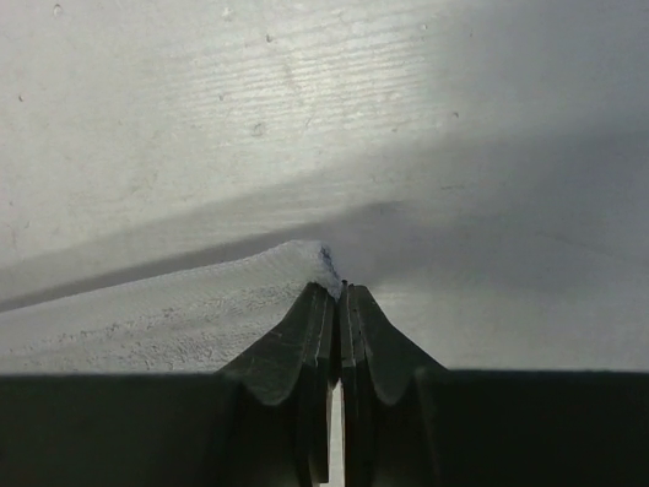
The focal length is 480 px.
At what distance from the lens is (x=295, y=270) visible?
0.180 metres

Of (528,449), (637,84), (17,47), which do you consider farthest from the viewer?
(17,47)

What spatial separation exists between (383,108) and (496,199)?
4.8 centimetres

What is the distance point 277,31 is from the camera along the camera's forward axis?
0.157 meters

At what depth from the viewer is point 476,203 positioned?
0.521 ft

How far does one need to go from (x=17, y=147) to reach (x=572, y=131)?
0.684 ft

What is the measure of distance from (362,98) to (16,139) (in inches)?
5.64

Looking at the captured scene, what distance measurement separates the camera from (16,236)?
0.700ft

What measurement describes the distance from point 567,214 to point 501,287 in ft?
0.108

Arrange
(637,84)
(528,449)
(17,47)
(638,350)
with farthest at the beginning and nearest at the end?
(17,47) > (638,350) > (637,84) > (528,449)

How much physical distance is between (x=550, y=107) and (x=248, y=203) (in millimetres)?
107

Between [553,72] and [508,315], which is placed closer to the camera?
[553,72]

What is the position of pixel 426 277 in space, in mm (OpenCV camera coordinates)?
(36, 12, 172)

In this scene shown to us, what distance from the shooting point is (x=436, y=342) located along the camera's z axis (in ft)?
0.588

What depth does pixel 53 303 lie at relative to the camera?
21.8 cm

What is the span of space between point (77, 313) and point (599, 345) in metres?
0.209

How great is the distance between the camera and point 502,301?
6.59 inches

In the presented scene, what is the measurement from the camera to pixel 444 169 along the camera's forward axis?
158mm

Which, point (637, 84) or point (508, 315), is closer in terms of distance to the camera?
point (637, 84)

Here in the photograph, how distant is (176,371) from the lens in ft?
0.688

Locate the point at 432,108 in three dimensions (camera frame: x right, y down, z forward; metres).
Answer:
(0.035, -0.043, 0.153)

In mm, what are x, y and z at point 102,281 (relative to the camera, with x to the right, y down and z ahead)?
(-95, 16, 209)
